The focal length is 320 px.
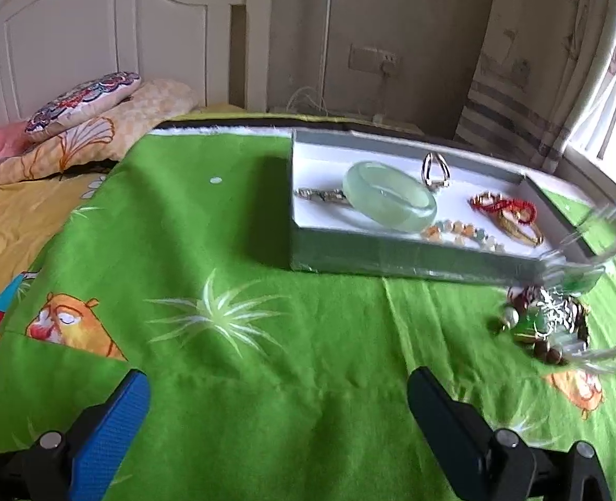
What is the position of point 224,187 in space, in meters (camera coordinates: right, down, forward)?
(-0.070, -0.055, 0.265)

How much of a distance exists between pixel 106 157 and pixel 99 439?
2.400 ft

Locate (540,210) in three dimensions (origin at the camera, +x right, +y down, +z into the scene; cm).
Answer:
(27.0, -5.4, 30.0)

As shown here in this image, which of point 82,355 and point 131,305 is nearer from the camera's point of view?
point 82,355

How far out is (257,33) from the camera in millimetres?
831

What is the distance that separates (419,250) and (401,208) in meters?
0.047

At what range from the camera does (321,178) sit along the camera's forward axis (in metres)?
0.289

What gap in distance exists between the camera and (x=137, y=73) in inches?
31.85

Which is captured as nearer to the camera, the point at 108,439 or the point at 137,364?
the point at 108,439

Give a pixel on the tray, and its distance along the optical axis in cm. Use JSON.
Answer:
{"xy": [406, 259], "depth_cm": 18.9}

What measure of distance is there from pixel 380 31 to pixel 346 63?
17.3 centimetres

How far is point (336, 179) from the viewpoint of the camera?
11.44 inches

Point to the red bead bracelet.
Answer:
[546,321]

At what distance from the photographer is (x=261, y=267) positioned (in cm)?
19.4

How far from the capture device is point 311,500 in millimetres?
97

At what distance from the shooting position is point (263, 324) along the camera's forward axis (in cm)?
16.2

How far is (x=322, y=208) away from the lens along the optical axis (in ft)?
0.815

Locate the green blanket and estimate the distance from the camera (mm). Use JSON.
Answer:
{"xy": [260, 410], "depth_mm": 125}

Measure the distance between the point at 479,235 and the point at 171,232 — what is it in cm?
24.1
